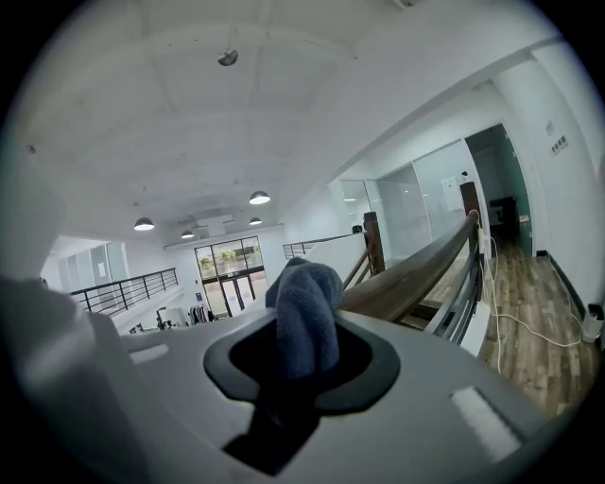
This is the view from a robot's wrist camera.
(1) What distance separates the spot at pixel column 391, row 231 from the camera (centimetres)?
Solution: 370.8 centimetres
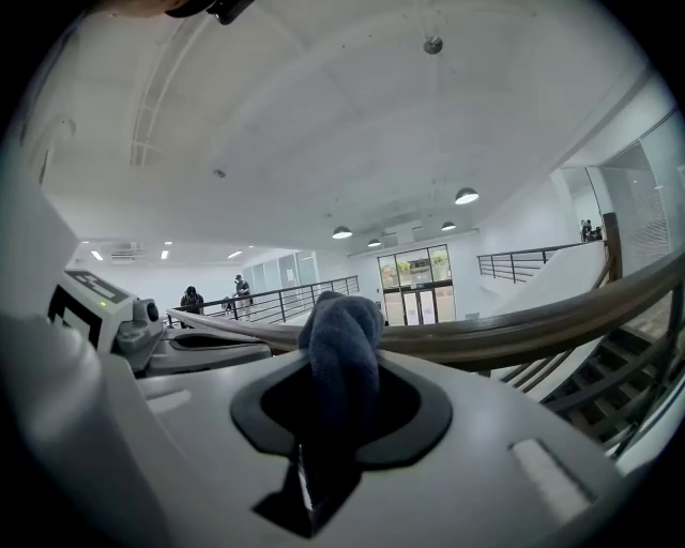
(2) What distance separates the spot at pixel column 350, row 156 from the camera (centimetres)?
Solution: 285.4 centimetres
